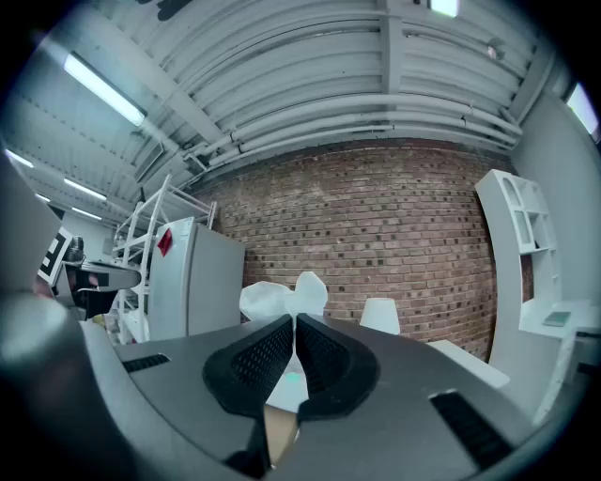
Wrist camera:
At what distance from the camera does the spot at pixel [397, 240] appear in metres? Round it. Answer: ~0.89 m
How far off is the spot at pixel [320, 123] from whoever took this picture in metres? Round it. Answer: ~1.02 m
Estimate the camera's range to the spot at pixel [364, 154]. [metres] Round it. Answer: ~1.12 m
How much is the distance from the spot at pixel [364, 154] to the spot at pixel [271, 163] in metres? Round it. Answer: ~0.95 m
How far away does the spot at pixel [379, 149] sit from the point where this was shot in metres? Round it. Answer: ~1.09 m
